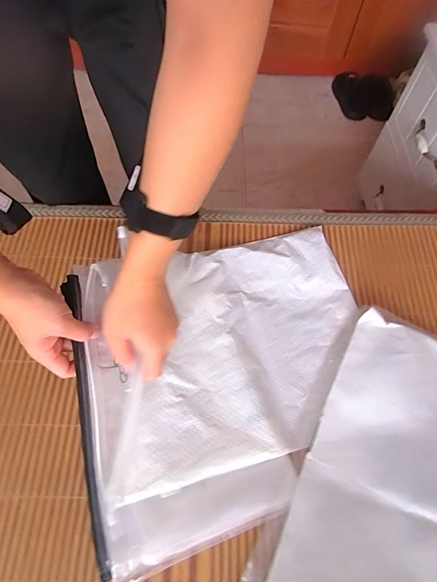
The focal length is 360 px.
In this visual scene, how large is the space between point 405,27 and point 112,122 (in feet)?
3.869

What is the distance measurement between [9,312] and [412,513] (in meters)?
0.477

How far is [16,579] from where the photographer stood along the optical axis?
369mm

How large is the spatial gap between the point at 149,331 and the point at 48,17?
1.152 ft

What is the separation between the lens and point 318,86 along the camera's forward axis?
54.47 inches

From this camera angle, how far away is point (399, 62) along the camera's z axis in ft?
4.034

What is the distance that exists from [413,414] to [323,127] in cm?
115.2

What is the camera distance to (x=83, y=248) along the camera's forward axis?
1.811 feet

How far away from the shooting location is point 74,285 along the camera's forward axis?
1.258ft

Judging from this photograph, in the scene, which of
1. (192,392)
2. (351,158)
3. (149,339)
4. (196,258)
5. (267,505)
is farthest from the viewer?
(351,158)

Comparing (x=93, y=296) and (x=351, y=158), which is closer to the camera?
(x=93, y=296)

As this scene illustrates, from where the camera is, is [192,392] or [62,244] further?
[62,244]

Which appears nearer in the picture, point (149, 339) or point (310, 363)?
point (149, 339)

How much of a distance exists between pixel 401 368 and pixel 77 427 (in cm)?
41.8

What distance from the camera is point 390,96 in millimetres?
1280

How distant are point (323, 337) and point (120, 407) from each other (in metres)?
0.282

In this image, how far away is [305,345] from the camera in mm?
489

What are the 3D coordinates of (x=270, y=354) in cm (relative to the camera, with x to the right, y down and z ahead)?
(6.9, 8.5, 47.6)

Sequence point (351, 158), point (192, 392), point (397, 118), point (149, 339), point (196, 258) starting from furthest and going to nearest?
1. point (351, 158)
2. point (397, 118)
3. point (196, 258)
4. point (192, 392)
5. point (149, 339)

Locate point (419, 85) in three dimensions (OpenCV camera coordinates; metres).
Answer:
(0.443, -0.454, 0.788)

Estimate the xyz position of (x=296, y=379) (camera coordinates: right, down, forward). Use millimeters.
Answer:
(102, 117, 468)

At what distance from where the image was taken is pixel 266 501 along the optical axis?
0.387m

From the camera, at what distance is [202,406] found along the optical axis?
0.429m
